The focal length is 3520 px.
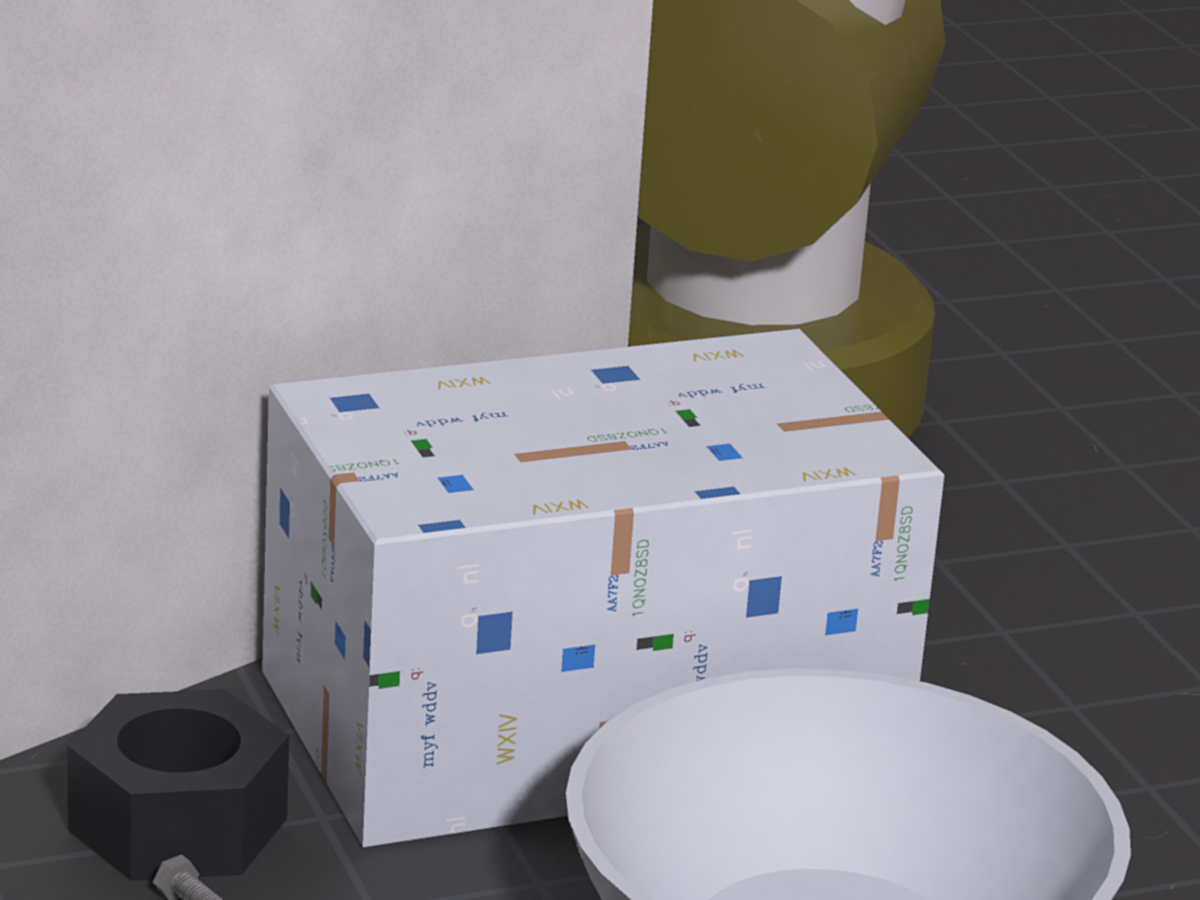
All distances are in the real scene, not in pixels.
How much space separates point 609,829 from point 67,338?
5.76 inches

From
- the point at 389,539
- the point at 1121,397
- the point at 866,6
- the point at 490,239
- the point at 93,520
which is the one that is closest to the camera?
the point at 389,539

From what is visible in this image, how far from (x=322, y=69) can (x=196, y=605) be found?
120 mm

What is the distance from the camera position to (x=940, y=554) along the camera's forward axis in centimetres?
84.3

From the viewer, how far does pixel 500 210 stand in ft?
2.559

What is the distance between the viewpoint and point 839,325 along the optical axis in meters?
0.873

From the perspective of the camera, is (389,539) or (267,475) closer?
(389,539)

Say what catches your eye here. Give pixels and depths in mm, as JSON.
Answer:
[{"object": "box", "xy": [571, 559], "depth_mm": 700}]

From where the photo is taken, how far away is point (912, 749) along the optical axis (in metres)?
0.715

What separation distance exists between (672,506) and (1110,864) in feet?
0.372

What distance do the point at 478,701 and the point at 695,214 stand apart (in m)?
0.185

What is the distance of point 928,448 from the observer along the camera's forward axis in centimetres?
89.4

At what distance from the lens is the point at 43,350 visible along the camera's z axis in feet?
2.302

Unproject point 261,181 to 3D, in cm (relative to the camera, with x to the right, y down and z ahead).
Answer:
(-7.0, -5.5, 72.6)

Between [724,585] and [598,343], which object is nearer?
[724,585]

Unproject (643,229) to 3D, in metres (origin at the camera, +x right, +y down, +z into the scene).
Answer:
(0.011, -0.058, 0.920)

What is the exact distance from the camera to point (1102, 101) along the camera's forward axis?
112.8 cm

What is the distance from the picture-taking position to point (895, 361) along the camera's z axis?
2.857 ft
